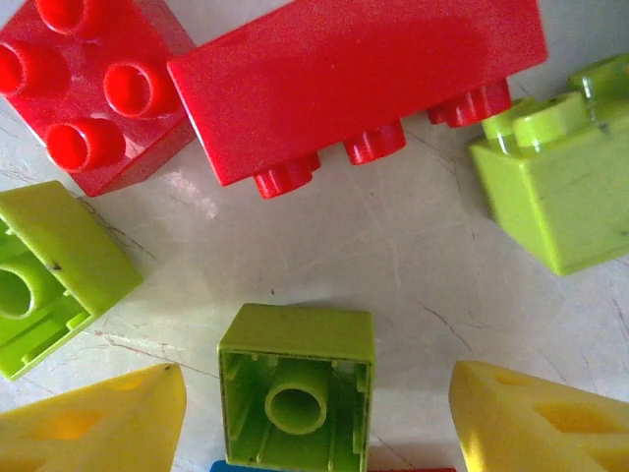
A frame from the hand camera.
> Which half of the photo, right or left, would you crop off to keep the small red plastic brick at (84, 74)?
right
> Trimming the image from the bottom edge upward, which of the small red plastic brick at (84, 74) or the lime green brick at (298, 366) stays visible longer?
the small red plastic brick
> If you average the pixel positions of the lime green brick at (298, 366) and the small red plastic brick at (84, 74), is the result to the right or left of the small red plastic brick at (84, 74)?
right
